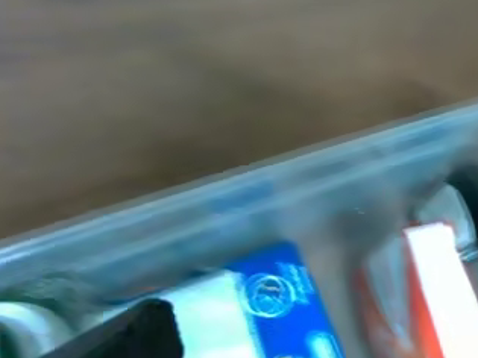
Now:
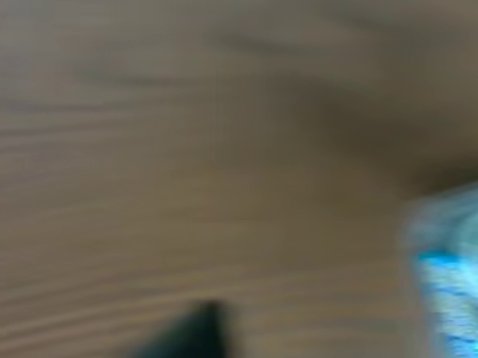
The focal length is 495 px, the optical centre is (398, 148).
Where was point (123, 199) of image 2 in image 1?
out of view
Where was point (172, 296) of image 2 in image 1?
out of view
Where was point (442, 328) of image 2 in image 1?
out of view
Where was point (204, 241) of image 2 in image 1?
out of view
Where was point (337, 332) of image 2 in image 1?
out of view
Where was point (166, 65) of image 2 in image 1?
out of view
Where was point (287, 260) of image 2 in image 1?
out of view
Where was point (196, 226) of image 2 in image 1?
out of view
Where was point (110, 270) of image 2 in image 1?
out of view
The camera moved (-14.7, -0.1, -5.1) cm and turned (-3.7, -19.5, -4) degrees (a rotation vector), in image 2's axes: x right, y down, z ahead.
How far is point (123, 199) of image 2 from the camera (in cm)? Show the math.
In image 1: out of view, so can't triangulate
Estimated depth ≈ 34.2 cm
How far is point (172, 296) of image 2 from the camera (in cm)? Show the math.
In image 1: out of view, so can't triangulate
Estimated depth ≈ 32.0 cm
